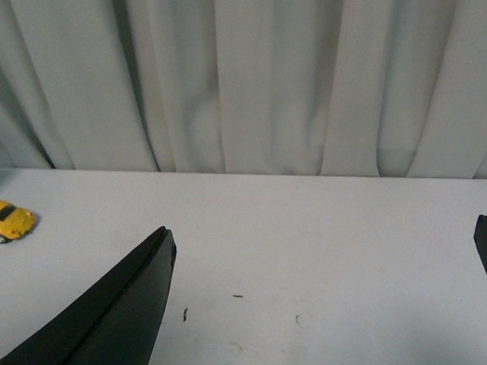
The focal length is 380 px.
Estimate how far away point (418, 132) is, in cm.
51.1
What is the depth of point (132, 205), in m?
0.51
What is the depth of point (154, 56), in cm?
46.8
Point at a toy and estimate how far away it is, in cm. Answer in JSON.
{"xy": [3, 221], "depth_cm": 43.7}
